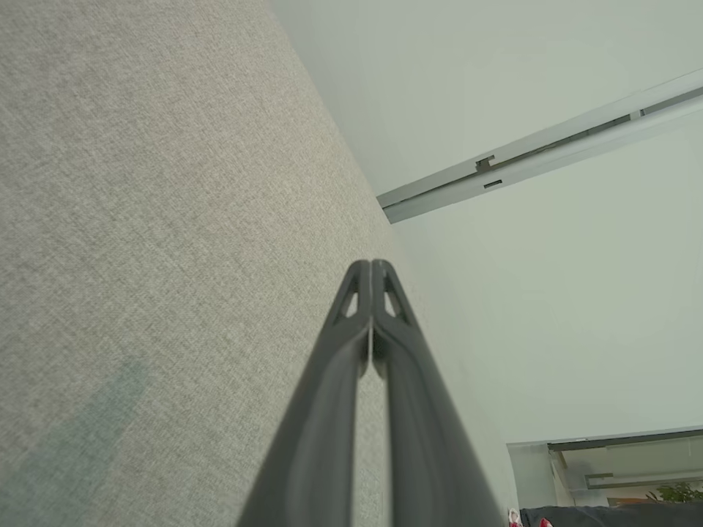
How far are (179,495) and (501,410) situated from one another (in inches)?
45.16

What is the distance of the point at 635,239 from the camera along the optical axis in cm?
68.9

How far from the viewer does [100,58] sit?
0.163m

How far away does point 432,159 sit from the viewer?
67.7 cm

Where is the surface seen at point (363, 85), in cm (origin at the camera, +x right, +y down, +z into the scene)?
(2.4, -31.7, 61.7)

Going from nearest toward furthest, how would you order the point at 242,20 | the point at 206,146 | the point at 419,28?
the point at 206,146, the point at 242,20, the point at 419,28

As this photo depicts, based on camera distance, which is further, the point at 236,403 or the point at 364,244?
the point at 364,244

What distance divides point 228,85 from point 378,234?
21.1cm

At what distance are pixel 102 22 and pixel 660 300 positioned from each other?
1.022m

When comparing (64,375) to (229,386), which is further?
(229,386)

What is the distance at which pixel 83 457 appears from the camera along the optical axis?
125mm

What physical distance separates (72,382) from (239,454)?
8.3cm

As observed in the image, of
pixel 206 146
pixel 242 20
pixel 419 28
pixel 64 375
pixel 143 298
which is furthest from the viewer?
pixel 419 28

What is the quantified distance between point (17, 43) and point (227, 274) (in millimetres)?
129

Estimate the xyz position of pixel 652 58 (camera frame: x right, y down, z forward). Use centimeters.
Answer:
(46.0, -31.3, 50.0)

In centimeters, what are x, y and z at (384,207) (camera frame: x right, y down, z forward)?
(7.6, -12.3, 77.0)

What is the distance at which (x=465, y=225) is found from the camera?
0.753 m

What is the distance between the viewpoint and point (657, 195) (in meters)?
0.629

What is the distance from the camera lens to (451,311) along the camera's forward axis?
2.953 feet

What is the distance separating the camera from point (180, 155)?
0.616 ft

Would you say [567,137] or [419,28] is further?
[567,137]

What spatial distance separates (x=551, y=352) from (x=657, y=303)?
0.266 metres

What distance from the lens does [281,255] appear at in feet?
0.773
